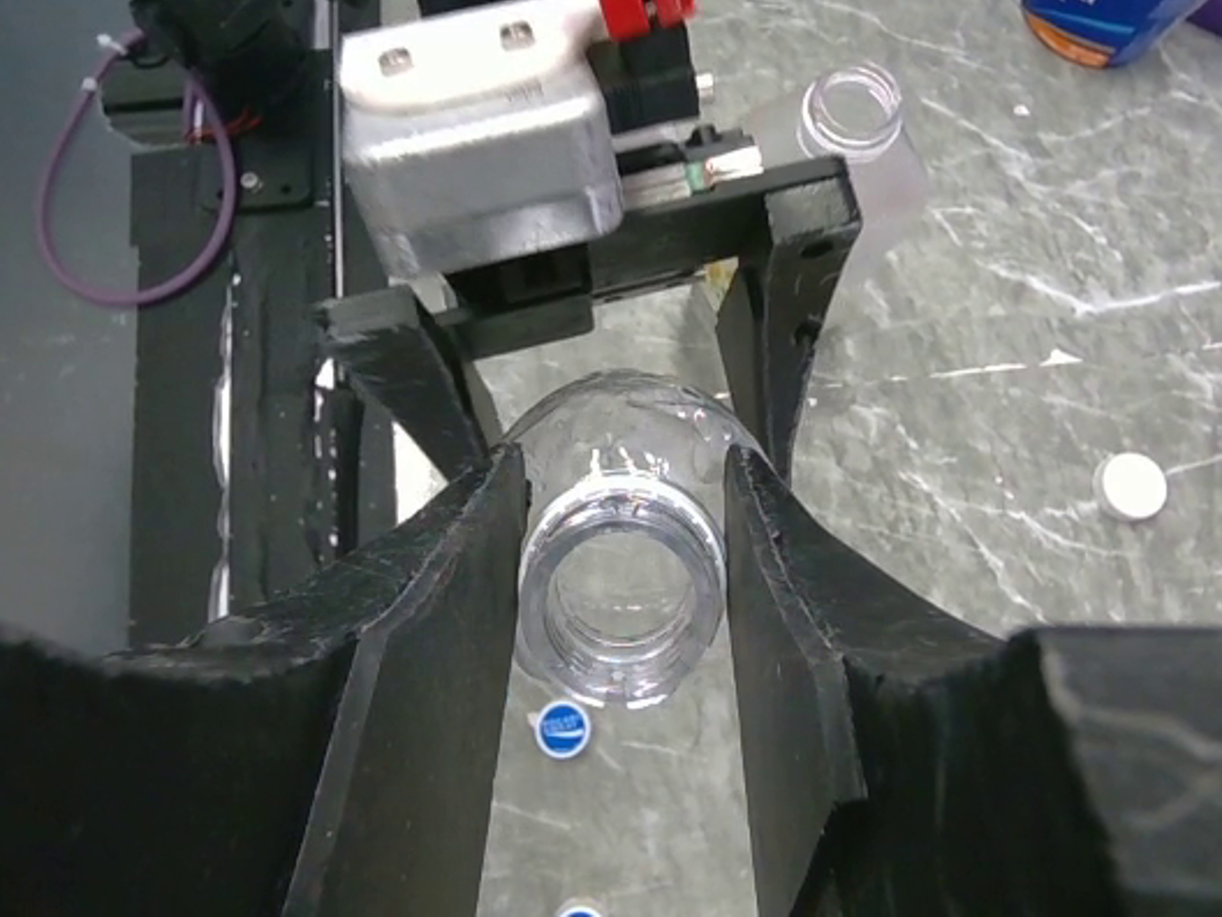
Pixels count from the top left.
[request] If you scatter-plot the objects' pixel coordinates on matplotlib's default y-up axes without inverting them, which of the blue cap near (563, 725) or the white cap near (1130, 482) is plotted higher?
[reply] the blue cap
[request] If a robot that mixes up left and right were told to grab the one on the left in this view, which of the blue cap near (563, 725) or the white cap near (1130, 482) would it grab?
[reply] the white cap
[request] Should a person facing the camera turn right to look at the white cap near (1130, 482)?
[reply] no
